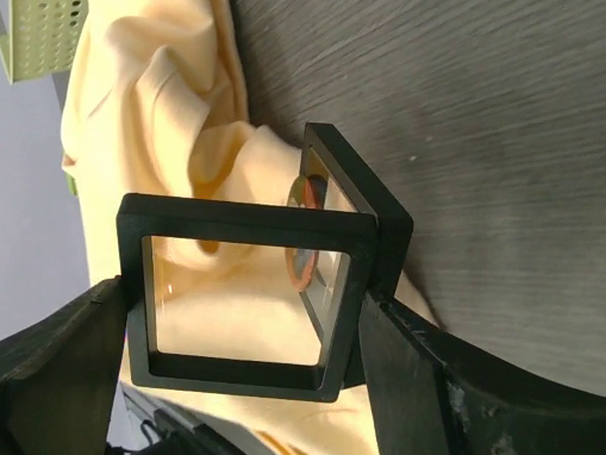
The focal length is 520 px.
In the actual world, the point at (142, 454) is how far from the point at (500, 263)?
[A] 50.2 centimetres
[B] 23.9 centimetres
[A]
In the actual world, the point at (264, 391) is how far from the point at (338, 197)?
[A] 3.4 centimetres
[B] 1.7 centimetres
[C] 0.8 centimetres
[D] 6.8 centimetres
[D]
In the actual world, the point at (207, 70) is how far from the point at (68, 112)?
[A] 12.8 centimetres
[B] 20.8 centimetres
[B]
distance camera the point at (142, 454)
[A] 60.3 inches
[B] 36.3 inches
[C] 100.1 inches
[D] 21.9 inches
[D]
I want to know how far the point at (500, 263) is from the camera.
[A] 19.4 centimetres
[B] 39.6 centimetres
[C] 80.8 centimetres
[A]
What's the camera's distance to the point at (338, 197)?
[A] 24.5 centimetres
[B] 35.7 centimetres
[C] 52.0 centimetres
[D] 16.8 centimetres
[D]
